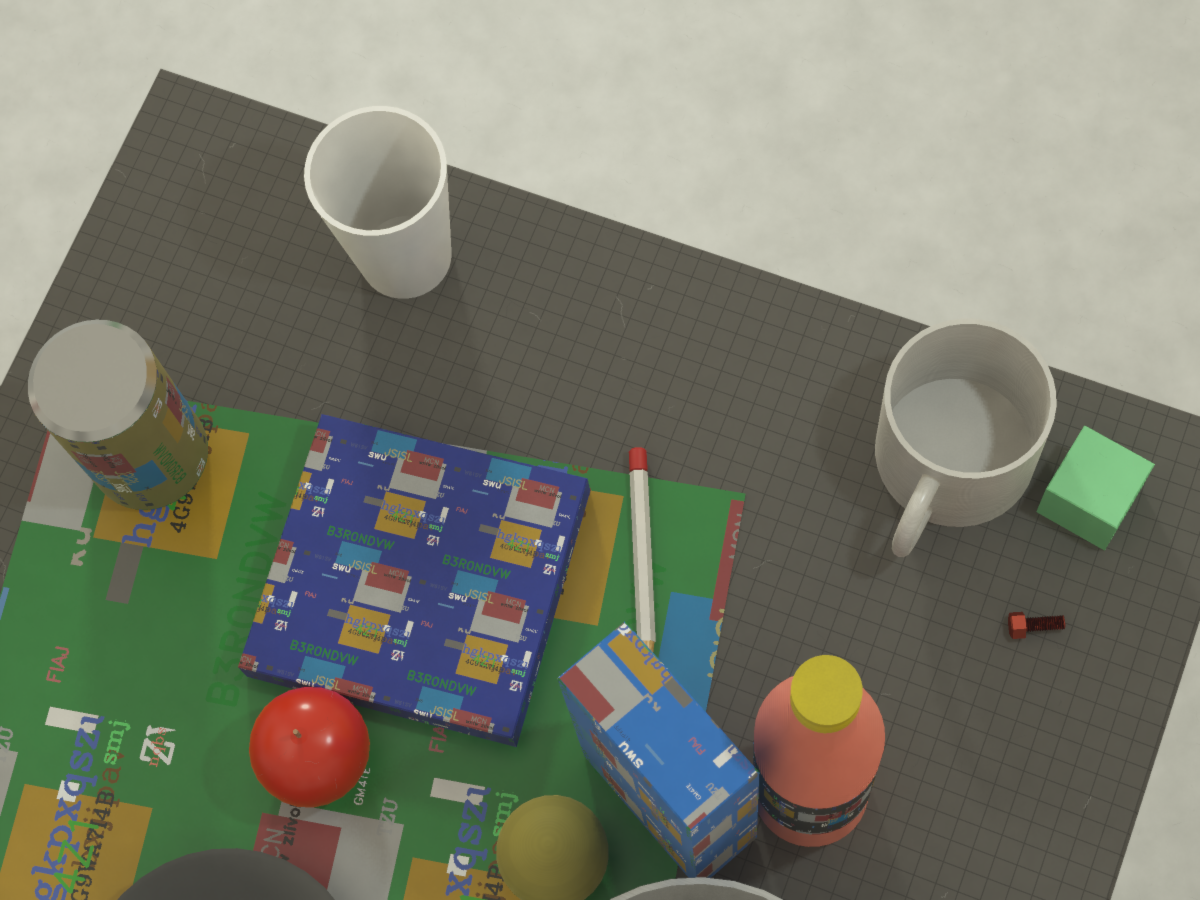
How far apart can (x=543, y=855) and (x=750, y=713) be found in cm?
14.4

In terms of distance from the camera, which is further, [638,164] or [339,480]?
[638,164]

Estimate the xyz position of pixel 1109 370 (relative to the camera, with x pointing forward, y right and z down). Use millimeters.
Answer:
(2165, 499, -78)

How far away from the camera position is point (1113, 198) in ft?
7.297

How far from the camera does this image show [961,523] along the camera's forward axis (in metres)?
1.180

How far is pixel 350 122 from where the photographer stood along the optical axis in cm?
116.9

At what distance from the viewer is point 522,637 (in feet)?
3.792

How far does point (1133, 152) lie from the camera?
7.346 feet

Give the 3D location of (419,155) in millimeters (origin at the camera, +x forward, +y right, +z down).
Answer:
(1194, -98, -159)

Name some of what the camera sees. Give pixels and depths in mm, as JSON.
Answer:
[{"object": "mug", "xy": [962, 425], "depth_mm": 1200}, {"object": "pencil", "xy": [642, 546], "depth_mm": 1183}]

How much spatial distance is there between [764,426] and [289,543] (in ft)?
0.871

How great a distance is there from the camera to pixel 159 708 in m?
1.180

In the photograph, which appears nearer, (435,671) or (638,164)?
(435,671)

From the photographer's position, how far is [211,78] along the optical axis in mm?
2332

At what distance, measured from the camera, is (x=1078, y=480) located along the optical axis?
3.766 ft

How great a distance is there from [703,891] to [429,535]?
0.248 meters

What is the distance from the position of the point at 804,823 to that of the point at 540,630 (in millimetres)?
178
